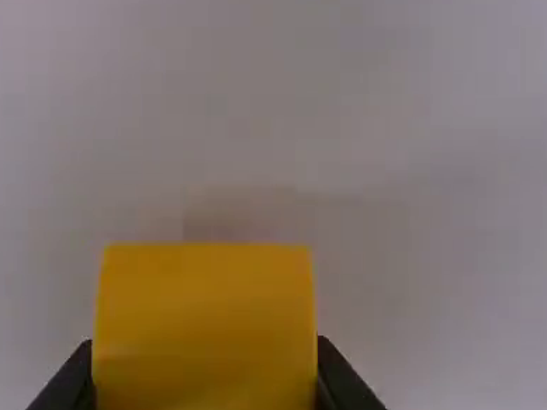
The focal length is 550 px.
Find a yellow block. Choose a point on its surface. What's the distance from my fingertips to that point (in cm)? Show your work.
Where the fingertips would meet: pixel (210, 369), depth ≈ 9.5 cm
Yellow block: pixel (207, 340), depth ≈ 7.8 cm
Forward = object depth - fingertip depth = 7.8 - 9.5 = -1.7 cm
Right of the fingertips ≈ -0.1 cm
Down from the fingertips ≈ -1.0 cm
Total distance = sqrt(forward^2 + right^2 + down^2) = sqrt((-1.7)^2 + (-0.1)^2 + (-1.0)^2) = 2.0 cm
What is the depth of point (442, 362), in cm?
11.9
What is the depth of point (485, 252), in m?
0.108
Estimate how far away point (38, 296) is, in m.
0.110
